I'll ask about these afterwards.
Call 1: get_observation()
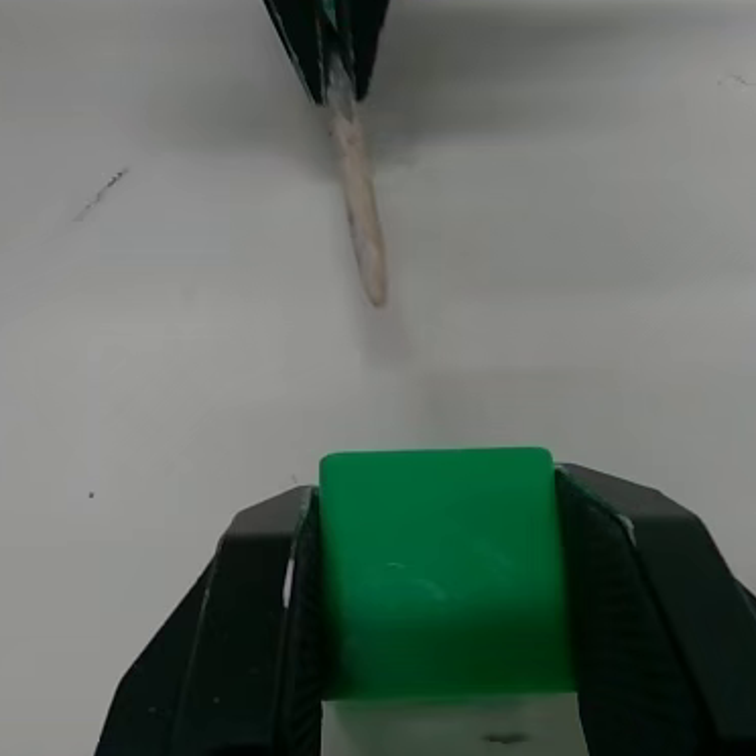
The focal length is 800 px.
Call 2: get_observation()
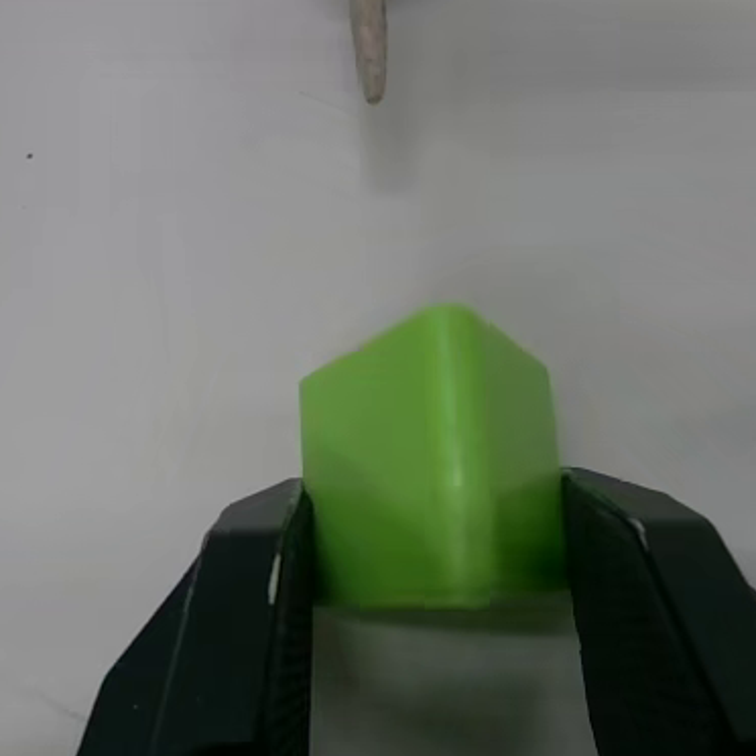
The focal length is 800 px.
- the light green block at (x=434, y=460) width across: 3 centimeters
